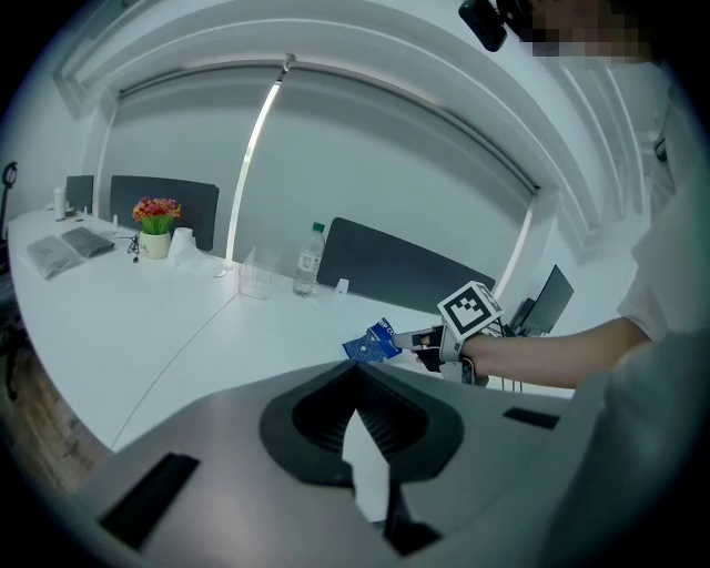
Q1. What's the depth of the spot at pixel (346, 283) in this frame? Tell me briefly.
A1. Maybe 0.584 m.

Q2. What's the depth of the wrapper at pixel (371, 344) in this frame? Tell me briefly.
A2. Maybe 0.339 m.

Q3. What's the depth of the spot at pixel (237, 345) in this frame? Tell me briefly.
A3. Maybe 0.254 m.

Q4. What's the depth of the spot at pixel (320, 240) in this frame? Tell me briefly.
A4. Maybe 0.453 m.

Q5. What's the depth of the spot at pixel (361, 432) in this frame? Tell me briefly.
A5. Maybe 0.192 m.

